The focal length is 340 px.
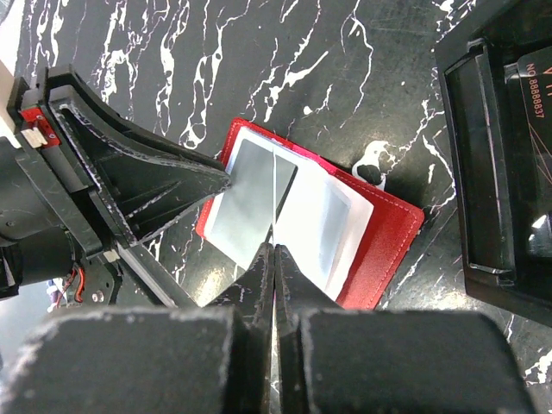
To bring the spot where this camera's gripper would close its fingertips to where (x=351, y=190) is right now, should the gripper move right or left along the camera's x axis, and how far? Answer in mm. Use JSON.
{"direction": "right", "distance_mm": 45}

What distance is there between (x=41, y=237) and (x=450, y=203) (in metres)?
0.405

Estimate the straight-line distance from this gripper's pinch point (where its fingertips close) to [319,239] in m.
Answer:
0.072

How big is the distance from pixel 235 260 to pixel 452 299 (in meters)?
0.151

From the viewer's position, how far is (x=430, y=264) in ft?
0.637

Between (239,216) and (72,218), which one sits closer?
(72,218)

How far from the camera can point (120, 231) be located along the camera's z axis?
20.6cm

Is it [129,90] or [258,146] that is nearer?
[258,146]

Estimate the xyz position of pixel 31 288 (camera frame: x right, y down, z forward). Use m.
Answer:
(-0.370, 0.116, 0.498)

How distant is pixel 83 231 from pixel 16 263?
231mm

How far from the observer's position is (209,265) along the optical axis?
295 mm

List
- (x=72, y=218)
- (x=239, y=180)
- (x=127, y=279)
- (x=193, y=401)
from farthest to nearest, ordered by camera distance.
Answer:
(x=127, y=279), (x=239, y=180), (x=72, y=218), (x=193, y=401)

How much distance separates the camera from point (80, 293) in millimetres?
408

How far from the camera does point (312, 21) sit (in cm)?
22.3

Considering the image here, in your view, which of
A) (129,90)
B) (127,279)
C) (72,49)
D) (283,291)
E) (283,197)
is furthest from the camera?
(72,49)

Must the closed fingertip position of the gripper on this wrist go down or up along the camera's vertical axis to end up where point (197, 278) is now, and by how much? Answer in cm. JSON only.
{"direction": "down", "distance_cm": 4.2}

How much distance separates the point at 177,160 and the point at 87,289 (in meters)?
0.277

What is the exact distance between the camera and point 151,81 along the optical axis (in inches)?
12.57

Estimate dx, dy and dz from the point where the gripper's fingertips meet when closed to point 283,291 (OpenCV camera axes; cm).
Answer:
(0.3, 0.3, -5.6)

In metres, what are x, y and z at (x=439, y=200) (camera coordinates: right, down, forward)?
(0.090, -0.006, 0.189)

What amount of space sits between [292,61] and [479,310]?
0.634 feet

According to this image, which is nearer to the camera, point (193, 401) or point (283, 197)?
point (193, 401)

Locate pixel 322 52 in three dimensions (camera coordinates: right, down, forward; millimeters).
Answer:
(28, -104, 221)

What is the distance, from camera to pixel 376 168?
0.207 meters

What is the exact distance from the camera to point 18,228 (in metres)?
0.186

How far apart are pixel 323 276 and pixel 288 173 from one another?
72 millimetres

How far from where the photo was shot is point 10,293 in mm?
340
